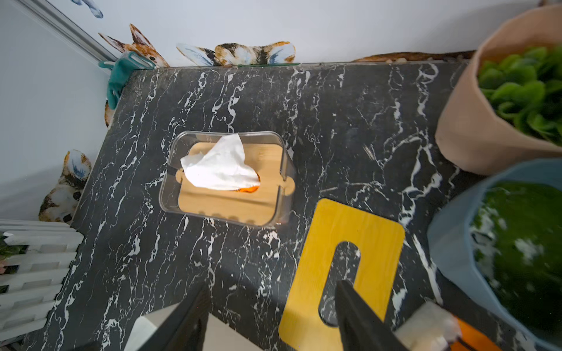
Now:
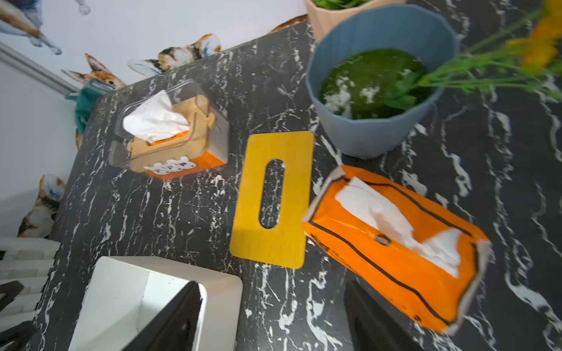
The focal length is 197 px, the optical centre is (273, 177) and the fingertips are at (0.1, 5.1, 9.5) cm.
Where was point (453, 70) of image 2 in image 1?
out of view
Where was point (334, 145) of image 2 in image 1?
[430, 254]
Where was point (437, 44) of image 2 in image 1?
out of view
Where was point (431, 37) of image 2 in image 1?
out of view
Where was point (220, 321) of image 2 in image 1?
out of view
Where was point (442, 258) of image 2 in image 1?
out of view
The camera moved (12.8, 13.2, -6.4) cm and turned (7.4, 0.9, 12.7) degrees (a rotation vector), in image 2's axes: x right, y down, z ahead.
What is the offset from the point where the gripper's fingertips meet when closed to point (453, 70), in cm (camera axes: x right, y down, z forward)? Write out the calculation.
In image 1: out of view, so can't triangulate
Estimated depth: about 15.4 cm
Right of the camera: about 14.2 cm
Down from the camera: about -7.9 cm
From the fingertips = (right, down, depth) - fingertips = (14.2, -7.9, 15.4) - (0.1, 5.1, 9.5) = (14.1, -13.0, 5.9) cm
Between the fingers? no
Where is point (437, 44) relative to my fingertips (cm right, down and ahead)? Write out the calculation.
In image 1: out of view, so can't triangulate
Estimated depth: about 19.8 cm
Right of the camera: about 16.6 cm
Down from the camera: about -12.5 cm
From the fingertips = (right, down, depth) - fingertips = (16.6, -12.5, 19.8) - (0.1, 5.1, 9.5) = (16.5, -17.6, 10.3) cm
Between the fingers? no
